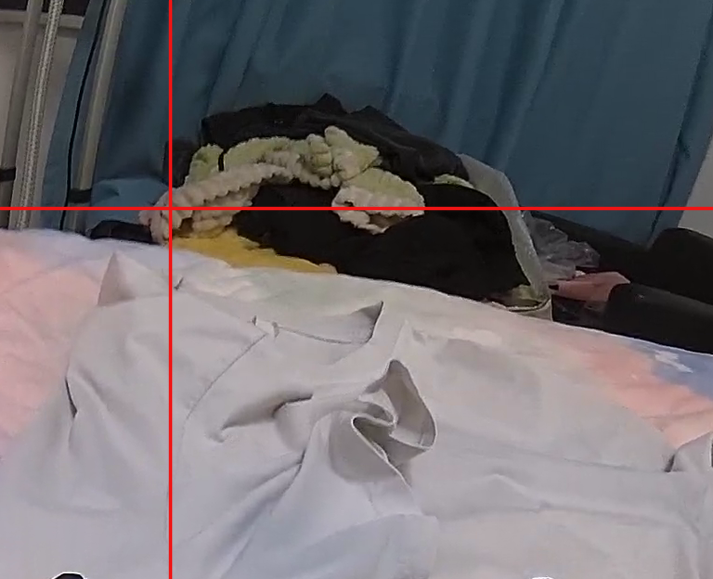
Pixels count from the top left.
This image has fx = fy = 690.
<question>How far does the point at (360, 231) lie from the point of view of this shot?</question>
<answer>1.237 meters</answer>
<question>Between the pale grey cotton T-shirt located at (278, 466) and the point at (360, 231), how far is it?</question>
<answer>0.916 meters</answer>
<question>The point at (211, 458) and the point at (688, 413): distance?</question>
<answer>0.487 meters</answer>
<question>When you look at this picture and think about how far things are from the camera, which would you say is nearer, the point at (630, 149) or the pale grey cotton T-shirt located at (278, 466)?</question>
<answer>the pale grey cotton T-shirt located at (278, 466)</answer>
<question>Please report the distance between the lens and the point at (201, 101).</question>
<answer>1.514 meters</answer>
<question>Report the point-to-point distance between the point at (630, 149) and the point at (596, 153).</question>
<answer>0.126 meters</answer>
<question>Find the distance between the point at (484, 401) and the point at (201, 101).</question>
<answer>1.224 meters</answer>
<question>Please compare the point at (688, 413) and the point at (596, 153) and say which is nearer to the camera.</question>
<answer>the point at (688, 413)</answer>
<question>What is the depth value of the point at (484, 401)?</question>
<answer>0.490 meters</answer>
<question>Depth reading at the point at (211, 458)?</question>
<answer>0.329 meters</answer>
